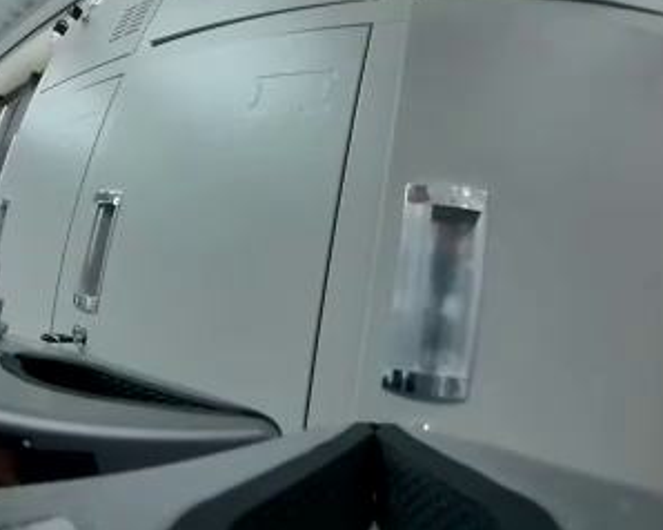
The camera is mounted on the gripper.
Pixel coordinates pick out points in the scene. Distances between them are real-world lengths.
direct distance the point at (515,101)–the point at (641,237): 113 millimeters
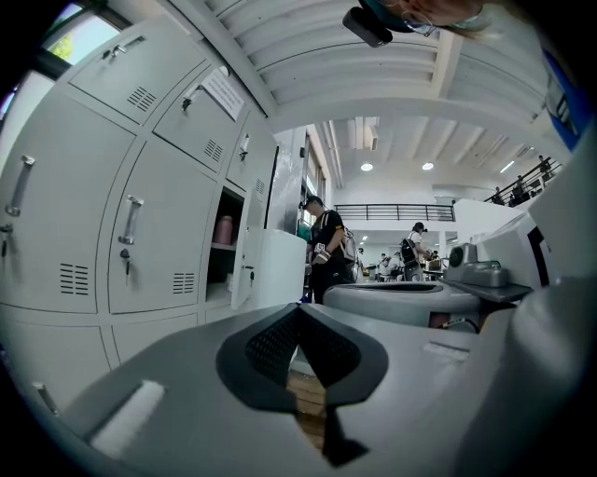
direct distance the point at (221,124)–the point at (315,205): 1213 millimeters
